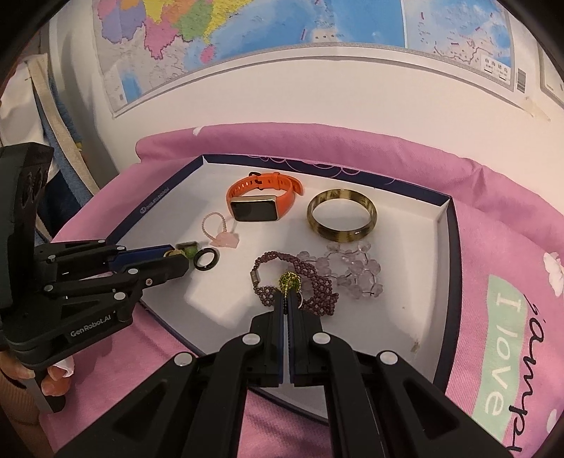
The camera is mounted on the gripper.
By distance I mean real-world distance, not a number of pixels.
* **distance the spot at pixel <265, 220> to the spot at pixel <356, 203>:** 9 centimetres
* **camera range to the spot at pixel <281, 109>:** 26 centimetres
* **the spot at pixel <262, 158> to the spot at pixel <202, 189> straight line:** 9 centimetres
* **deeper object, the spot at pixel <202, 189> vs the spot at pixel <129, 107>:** the spot at pixel <129, 107>
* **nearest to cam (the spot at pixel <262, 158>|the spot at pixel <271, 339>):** the spot at pixel <271, 339>
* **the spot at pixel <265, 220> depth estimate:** 19 centimetres
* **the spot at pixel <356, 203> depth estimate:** 20 centimetres
